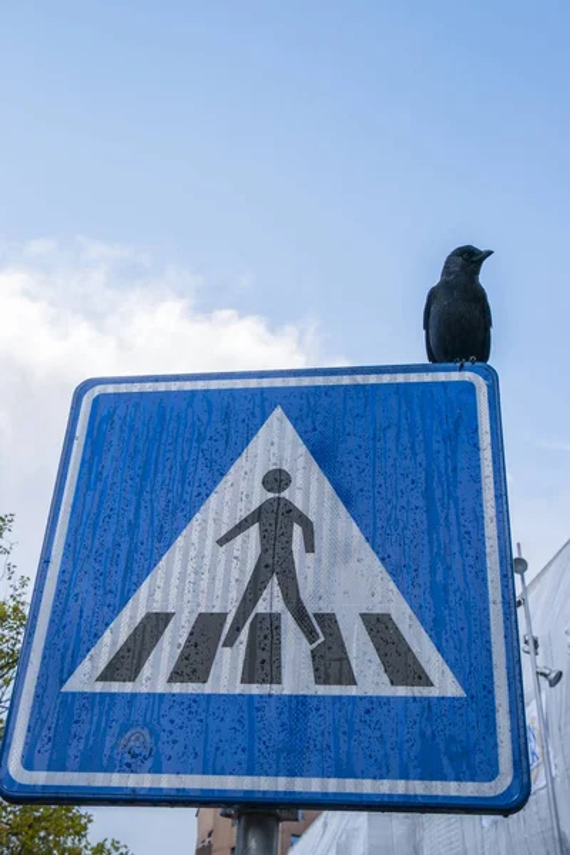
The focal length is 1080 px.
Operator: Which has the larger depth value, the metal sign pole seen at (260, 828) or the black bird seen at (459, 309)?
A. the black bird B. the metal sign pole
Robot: A
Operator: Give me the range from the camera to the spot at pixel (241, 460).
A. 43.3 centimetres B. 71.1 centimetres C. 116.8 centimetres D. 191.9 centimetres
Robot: C
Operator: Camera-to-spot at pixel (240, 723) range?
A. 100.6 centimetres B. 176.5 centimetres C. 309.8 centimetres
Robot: A
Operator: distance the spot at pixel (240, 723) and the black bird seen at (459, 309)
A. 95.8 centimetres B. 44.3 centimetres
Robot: A
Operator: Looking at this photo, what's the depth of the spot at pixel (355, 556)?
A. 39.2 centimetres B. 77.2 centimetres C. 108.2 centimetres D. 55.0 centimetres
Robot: C
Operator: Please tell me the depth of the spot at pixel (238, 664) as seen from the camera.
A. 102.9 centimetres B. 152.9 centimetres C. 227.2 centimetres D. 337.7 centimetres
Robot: A
